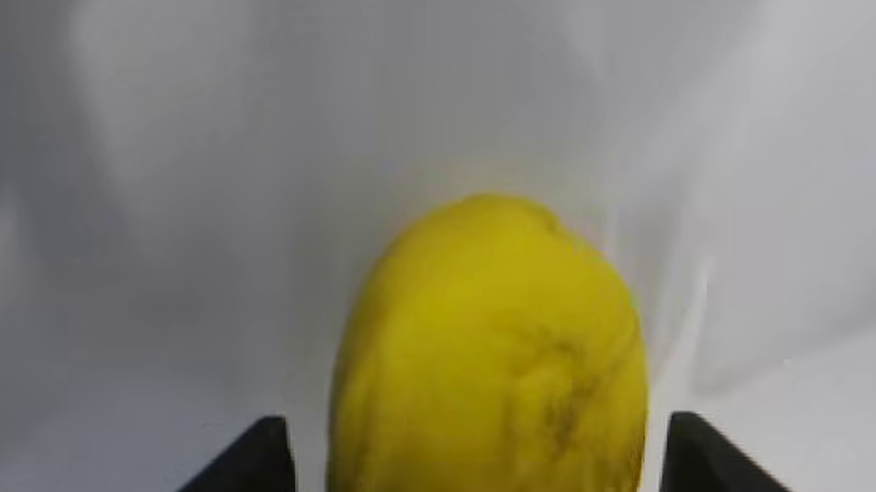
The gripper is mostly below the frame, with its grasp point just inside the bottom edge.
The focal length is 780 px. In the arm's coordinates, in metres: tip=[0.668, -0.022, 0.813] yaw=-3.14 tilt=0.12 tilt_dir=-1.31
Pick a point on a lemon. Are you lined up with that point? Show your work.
Lemon: at (485, 420)
Going straight down, the gripper lands at: (472, 468)
Offset right in the picture ≈ 0.002 m
Offset up in the picture ≈ 0.018 m
Picture right, in the arm's axes = (cos(yaw), sin(yaw)) = (cos(-3.14), sin(-3.14)) = (-1.000, -0.002)
Picture up, in the arm's axes = (-sin(yaw), cos(yaw)) = (0.002, -1.000)
Move = offset right × picture right + offset up × picture up = 0.002 × (-1.000, -0.002) + 0.018 × (0.002, -1.000) = (-0.002, -0.018) m
Target = tip + move = (0.668, -0.022) + (-0.002, -0.018) = (0.666, -0.040) m
Distance to move = √((-0.002)² + (-0.018)²) = 0.018 m
Lined up (within 0.02 m)? 0.018 < 0.02, so yes
